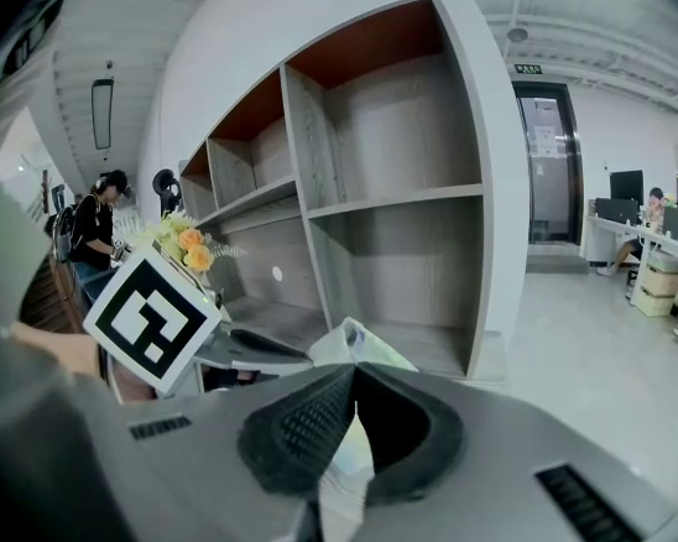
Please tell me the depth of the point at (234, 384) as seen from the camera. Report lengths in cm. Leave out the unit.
13.3

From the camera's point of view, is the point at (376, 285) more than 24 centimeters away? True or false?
True

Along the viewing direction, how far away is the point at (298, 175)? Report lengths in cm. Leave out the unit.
27.0

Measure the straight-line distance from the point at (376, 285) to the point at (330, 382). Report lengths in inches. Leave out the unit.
13.7

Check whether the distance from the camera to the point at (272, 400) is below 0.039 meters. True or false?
False

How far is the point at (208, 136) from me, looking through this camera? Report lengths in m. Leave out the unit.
0.371

